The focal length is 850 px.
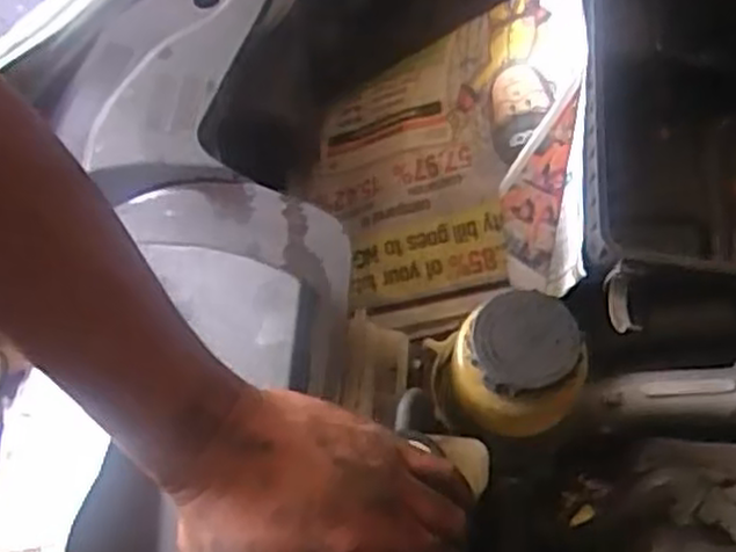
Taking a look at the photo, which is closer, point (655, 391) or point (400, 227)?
point (655, 391)

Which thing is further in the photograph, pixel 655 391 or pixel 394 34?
pixel 394 34

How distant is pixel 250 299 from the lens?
51.3 cm

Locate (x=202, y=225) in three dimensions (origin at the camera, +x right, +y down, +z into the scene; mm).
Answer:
(-109, -33, 568)

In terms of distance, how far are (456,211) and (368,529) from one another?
39.7cm

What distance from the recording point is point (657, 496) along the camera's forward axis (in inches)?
20.60

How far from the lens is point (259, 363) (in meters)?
0.491

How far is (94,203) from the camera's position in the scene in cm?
36.9

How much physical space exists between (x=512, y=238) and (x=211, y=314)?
288 mm

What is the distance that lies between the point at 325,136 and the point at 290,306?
37.7 centimetres

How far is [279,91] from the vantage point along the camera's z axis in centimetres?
70.1

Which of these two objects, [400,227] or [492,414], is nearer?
[492,414]

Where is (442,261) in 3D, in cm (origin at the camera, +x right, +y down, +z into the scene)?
(6.6, -1.3, 75.1)

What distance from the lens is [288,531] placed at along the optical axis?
15.25 inches

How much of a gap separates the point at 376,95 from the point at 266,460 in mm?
479

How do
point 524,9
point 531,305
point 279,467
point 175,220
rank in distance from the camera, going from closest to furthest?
point 279,467, point 531,305, point 175,220, point 524,9

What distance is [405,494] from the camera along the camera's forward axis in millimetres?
412

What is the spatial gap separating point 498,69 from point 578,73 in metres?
0.076

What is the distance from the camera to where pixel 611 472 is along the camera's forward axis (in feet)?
2.235

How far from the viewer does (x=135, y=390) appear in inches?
15.28

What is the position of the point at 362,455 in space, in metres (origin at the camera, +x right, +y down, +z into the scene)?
(-0.003, 0.088, 0.420)

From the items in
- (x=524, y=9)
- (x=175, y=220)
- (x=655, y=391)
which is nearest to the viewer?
(x=175, y=220)

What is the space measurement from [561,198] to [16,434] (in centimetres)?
43.5
